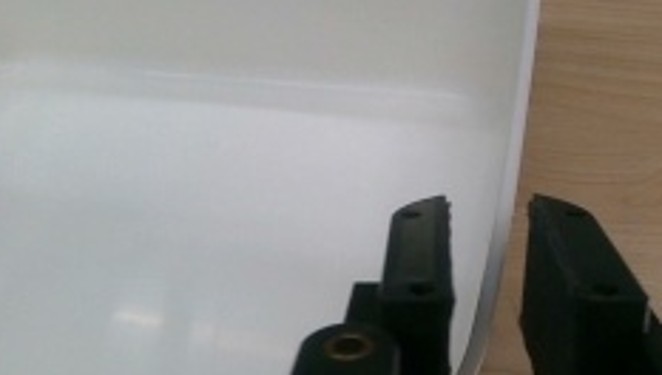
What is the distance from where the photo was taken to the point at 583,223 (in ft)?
0.293

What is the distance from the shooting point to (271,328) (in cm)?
20.9

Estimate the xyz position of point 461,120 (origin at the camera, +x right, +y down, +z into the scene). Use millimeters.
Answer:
(54, -27, 250)

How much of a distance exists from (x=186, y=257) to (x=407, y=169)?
0.293ft

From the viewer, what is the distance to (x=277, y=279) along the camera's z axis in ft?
0.727

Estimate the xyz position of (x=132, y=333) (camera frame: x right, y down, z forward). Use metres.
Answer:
(-0.067, 0.051, 0.220)

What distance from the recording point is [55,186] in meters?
0.272

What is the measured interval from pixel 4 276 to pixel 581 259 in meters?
0.227

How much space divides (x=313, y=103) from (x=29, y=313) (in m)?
0.135

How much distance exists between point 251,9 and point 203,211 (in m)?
0.086

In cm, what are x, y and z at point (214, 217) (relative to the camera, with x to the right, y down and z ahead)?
(-4.4, 1.2, 24.6)

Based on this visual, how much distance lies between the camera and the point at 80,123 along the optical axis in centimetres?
29.4

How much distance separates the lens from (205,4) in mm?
271

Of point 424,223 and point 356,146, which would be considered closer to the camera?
point 424,223

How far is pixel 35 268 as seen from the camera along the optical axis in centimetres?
24.6

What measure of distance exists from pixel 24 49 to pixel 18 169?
6.8 cm

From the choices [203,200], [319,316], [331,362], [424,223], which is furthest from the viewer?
[203,200]

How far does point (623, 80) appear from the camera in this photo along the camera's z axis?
0.836ft

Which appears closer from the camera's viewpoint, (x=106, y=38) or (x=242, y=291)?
(x=242, y=291)

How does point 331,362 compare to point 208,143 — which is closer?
point 331,362

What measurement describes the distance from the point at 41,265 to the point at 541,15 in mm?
242

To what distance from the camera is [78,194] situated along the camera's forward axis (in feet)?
0.876

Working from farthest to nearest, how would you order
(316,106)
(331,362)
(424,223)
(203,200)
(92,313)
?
(316,106)
(203,200)
(92,313)
(424,223)
(331,362)
